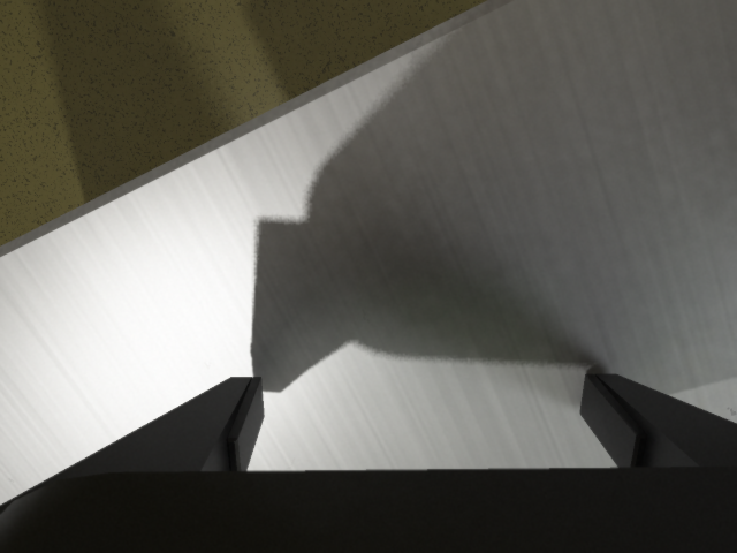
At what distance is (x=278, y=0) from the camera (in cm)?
72.9

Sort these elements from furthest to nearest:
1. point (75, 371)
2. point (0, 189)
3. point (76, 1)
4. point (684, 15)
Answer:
point (0, 189), point (76, 1), point (75, 371), point (684, 15)

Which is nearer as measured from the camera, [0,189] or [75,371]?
[75,371]

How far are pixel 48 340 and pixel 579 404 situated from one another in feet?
0.373

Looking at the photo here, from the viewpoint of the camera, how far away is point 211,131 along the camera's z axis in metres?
0.797

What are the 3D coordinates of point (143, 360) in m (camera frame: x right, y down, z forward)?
(-0.048, 0.018, 0.109)

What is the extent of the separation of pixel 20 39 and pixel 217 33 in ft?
0.993

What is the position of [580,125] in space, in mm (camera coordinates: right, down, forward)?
(37, -26, 88)

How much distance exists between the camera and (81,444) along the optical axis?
0.118 metres

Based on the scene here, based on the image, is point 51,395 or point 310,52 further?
point 310,52

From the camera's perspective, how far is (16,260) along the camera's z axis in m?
0.103

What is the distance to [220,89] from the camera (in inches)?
30.48

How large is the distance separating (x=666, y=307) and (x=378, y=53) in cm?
72.9

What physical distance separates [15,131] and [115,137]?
164mm

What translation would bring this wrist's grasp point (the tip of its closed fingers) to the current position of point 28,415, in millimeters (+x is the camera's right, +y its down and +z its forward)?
(-89, 7, 10)

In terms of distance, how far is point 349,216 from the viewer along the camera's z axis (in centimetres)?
9.6

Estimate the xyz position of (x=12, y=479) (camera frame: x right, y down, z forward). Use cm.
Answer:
(-8.6, 4.9, 12.2)

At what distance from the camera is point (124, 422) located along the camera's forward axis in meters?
0.115

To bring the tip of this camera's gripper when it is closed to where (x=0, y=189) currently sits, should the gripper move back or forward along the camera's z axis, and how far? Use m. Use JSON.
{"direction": "forward", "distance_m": 0.742}

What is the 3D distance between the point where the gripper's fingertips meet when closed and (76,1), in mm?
884

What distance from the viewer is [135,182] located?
0.097 meters

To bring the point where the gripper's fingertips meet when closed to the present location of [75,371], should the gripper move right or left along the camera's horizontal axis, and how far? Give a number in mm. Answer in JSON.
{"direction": "left", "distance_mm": 75}

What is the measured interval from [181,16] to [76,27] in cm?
16.1

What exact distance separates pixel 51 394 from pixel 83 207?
0.045 m

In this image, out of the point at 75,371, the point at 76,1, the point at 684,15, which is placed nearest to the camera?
the point at 684,15

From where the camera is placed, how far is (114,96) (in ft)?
2.578
